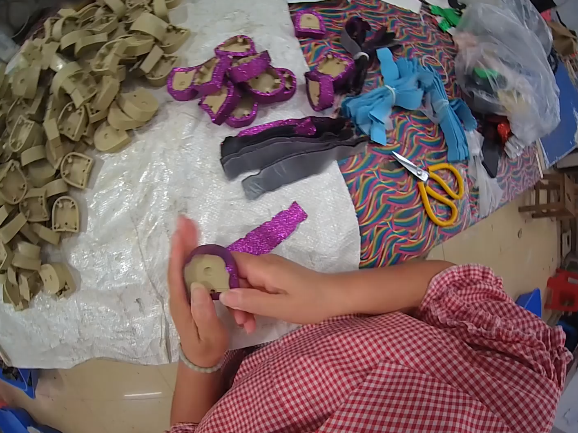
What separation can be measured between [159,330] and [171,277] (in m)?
0.17

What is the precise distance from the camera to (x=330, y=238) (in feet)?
1.10

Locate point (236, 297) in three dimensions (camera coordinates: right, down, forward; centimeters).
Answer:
(-4.8, 7.3, 21.4)

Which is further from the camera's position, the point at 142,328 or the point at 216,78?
the point at 142,328

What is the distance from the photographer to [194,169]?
32.5 cm

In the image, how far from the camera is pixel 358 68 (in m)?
0.32

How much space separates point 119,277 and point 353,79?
0.46 m

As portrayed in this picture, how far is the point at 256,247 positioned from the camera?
336 millimetres

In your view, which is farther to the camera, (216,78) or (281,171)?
(281,171)

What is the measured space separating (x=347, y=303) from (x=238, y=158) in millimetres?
218

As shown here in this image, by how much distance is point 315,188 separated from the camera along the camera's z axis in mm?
351

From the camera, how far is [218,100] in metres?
0.30

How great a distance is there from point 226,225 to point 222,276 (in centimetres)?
12.0

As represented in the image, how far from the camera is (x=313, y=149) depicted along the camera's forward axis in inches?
12.74

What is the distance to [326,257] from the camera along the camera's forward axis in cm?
33.1

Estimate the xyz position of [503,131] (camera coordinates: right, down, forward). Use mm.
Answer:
(485, -194, 386)

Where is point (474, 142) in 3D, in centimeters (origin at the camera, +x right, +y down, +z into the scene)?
(37.5, -14.9, 38.8)

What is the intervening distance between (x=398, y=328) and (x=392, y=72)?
39.0 cm

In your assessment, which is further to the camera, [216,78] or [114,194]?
[114,194]

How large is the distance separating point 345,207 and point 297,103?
0.17m

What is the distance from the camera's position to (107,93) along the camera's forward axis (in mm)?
233
